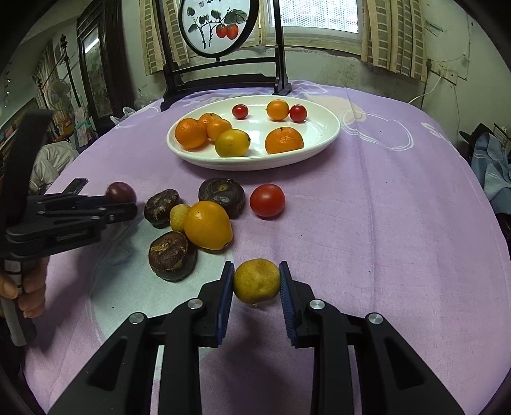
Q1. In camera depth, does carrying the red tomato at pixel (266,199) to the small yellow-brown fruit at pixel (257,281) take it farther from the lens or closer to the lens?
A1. closer

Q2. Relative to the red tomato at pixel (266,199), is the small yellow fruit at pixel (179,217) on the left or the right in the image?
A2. left

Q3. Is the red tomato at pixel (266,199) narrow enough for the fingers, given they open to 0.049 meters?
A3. Yes.

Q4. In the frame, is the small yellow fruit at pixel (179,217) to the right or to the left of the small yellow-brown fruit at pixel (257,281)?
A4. left

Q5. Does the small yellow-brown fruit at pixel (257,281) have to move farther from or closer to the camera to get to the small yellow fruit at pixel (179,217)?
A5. farther

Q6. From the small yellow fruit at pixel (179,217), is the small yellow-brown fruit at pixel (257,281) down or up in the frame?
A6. down

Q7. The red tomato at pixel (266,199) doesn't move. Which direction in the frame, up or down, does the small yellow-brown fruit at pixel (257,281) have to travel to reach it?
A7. up

